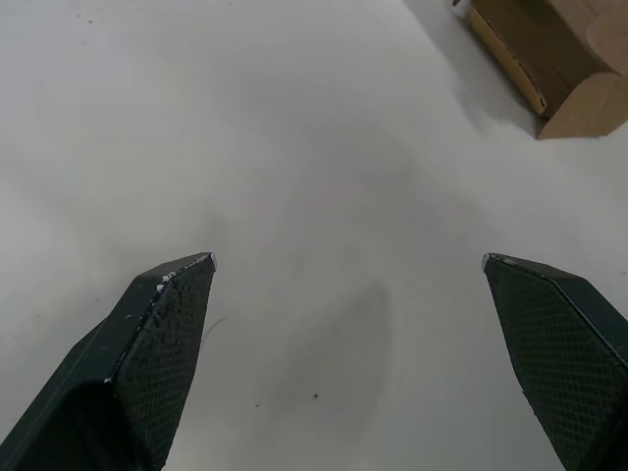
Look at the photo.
Tell me how far into the scene the spot at pixel (501,281) sits, measured from the camera. I need it in cm. Answer: 9.4
Compare the spot at pixel (526,325) with the spot at pixel (260,325): which one is closer to the camera? Answer: spot at pixel (526,325)
Distance of the spot at pixel (519,69) from the lens in cm? Answer: 17.9
